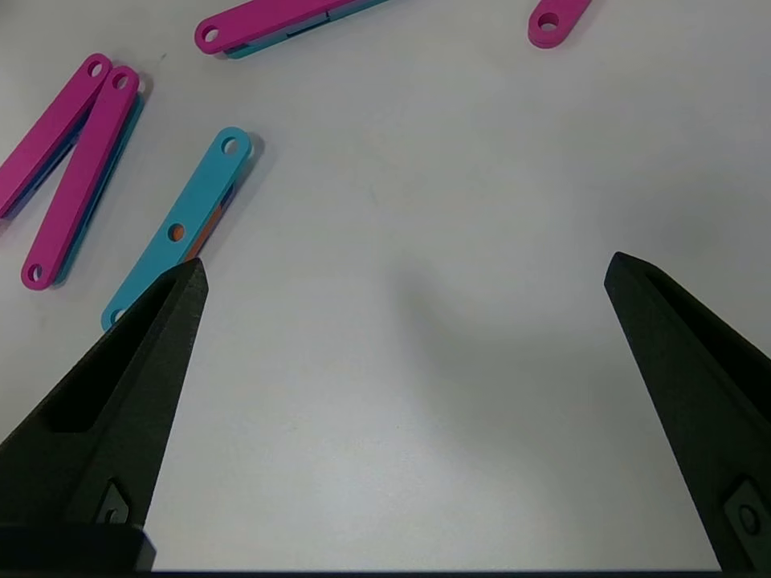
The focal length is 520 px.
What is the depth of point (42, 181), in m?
0.295
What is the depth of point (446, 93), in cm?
24.5
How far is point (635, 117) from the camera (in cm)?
22.3
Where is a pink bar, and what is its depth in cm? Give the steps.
Position in the image: (111, 109)
Opposite edges: (32, 289), (128, 68)
Apparent span = √((128 - 32)² + (289 - 68)²) = 241 px
Actual span ≈ 12.8 cm
Distance = focal length · actual span / apparent span = 520 · 12.8 / 241 = 27.6 cm
